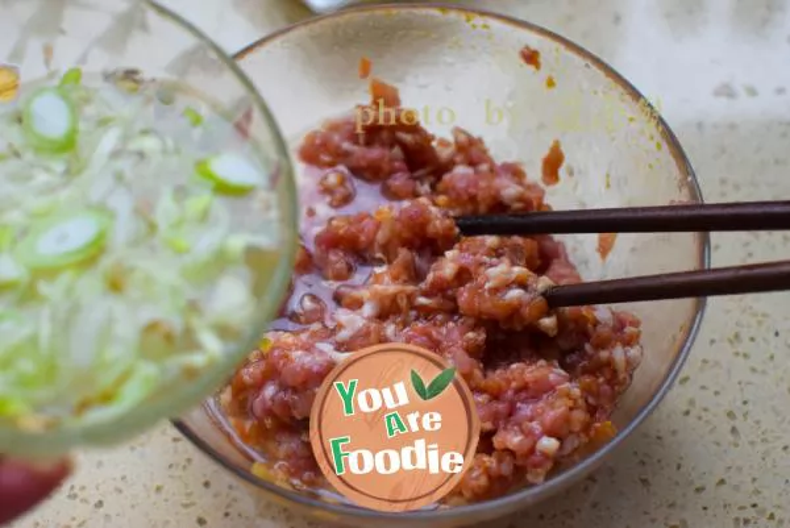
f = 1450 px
**Question:** Let me know whether the sliced green onion at pixel <65, 240> is farther from the camera than 30 inches. True or false?
**Answer:** False

**Question:** Need depth of the raw ground meat from the camera. Answer in inches.
**Answer:** 15.2 inches

**Question:** Pick the farther one: the spot at pixel <511, 369> or the orange spice fleck at pixel <553, 163>.
**Answer:** The orange spice fleck at pixel <553, 163>

**Question:** Which of these two is further from the camera: the spot at pixel <431, 368>, the spot at pixel <594, 21>?
**Answer:** The spot at pixel <594, 21>

**Question:** How far away from the viewer does the spot at pixel <498, 38> sit? Answer in inches.
**Answer:** 16.6 inches

**Question:** Could you work out the distance between the sliced green onion at pixel <65, 240> and the raw ground meat at pixel <435, 306>? Answer in inches.
**Answer:** 4.6 inches

**Question:** How far do you reckon the orange spice fleck at pixel <553, 163> is from the spot at pixel <594, 21>? Answer in inches.
**Answer:** 2.9 inches

**Question:** What's the 3D distance the spot at pixel <498, 38> to the spot at pixel <431, 368>? Answer in inches.
**Answer:** 4.1 inches

